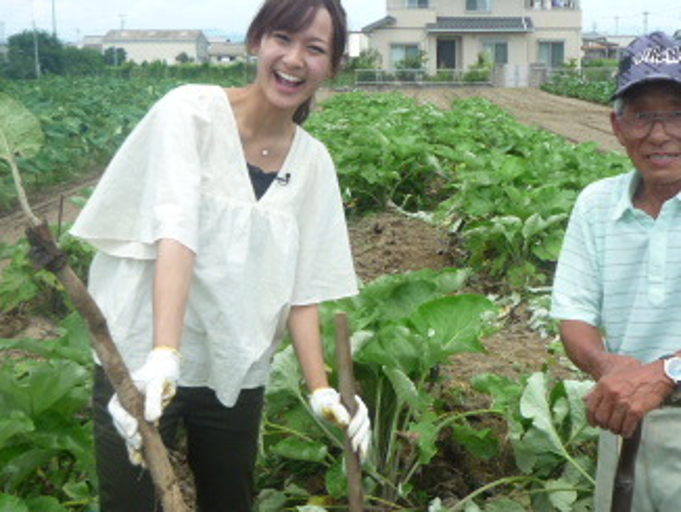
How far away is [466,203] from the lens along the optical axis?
7542 mm

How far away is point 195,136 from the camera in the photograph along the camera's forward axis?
7.25 feet

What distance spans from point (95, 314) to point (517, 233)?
199 inches

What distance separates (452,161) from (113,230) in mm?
8656

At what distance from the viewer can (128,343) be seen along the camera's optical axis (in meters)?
2.19

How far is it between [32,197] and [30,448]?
11.0m

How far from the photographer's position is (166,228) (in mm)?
2111

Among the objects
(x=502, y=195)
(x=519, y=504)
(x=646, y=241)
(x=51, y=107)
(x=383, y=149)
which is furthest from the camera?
(x=51, y=107)

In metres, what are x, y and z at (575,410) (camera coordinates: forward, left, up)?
(3.38, -0.82, -0.54)

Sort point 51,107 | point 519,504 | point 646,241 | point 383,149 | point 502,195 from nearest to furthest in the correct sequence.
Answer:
point 646,241, point 519,504, point 502,195, point 383,149, point 51,107

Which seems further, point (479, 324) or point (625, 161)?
point (625, 161)

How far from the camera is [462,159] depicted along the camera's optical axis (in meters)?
9.05

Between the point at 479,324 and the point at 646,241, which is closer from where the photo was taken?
the point at 646,241

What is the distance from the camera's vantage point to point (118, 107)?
2129cm

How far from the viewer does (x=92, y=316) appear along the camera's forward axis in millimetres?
1722

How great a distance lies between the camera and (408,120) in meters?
14.5

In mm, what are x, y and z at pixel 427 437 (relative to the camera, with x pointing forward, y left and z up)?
(3239, -285, -595)

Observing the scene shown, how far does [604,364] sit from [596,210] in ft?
1.22

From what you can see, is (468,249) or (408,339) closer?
(408,339)

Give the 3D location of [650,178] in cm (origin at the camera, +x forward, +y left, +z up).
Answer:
(211, -68, 17)

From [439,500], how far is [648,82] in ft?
6.45

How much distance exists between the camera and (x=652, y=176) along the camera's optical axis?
6.88ft

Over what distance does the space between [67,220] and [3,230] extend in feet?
5.20
